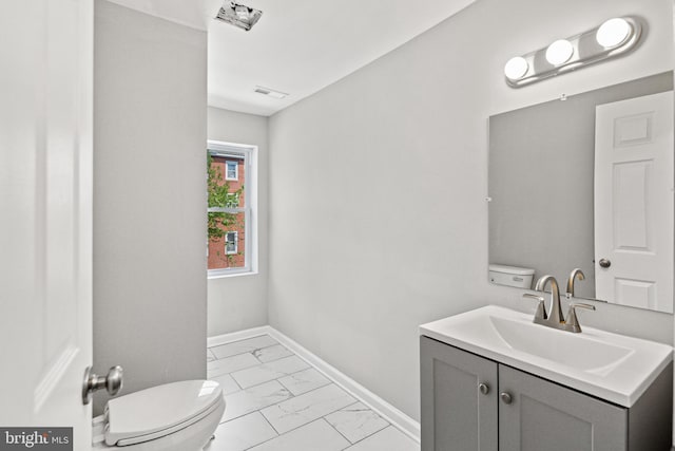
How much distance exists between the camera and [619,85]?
1.28 m

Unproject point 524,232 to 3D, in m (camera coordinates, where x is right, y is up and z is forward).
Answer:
(0.87, -0.03, 1.57)

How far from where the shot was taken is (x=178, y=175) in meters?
1.96

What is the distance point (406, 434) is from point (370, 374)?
45 centimetres

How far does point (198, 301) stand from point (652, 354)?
2.08 metres

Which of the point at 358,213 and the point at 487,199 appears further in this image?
the point at 358,213

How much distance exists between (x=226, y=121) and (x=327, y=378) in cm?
270

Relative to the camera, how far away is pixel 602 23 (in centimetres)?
131

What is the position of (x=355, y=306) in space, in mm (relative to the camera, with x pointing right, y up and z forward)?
(142, -623, 2594)

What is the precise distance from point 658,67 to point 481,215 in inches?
33.1

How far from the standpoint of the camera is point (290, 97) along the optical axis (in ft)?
10.4

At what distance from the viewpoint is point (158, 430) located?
1374 millimetres

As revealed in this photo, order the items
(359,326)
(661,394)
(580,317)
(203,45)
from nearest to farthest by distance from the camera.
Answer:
(661,394) → (580,317) → (203,45) → (359,326)

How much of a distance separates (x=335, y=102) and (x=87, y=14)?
6.96ft

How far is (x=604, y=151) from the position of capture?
132cm

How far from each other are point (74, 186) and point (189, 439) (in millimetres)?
1238

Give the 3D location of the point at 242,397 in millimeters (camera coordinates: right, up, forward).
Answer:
(-711, -1280, 2518)

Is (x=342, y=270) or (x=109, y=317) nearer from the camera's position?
(x=109, y=317)

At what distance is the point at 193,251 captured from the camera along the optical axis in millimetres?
2012

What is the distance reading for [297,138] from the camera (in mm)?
3312

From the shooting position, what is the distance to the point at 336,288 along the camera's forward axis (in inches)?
111

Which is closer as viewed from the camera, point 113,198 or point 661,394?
point 661,394

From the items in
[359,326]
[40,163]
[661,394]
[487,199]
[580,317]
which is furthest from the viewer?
[359,326]
